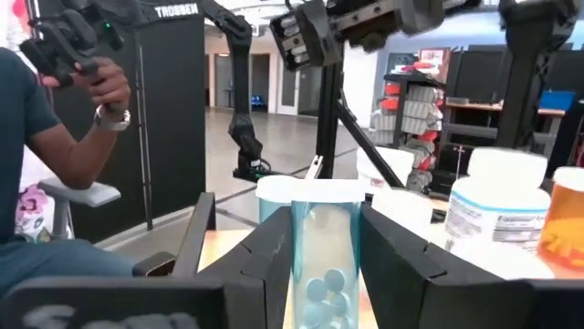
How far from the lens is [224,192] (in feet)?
9.813

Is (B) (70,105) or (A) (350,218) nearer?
(A) (350,218)

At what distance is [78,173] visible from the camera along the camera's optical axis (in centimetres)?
78.8

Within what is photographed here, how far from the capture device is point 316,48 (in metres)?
0.276

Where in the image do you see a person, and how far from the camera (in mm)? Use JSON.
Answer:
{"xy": [55, 156], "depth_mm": 755}

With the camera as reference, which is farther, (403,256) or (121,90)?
(121,90)

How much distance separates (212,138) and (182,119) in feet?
7.863

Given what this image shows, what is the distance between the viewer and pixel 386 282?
0.248 feet

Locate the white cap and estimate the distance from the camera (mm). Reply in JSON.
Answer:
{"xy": [310, 190], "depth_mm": 93}

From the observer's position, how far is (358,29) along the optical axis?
280 mm

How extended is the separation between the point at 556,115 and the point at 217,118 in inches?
180.62

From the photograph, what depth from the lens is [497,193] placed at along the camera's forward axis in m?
0.173

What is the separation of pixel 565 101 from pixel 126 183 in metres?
4.309

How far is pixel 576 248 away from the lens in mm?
207

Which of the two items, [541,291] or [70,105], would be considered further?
[70,105]

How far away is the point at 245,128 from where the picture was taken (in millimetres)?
774

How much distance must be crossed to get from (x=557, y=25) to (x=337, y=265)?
56.4 cm

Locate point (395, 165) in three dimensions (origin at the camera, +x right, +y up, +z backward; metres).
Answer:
(0.785, 0.001, -2.246)

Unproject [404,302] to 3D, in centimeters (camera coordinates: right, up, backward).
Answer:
(2.5, -3.1, -6.6)
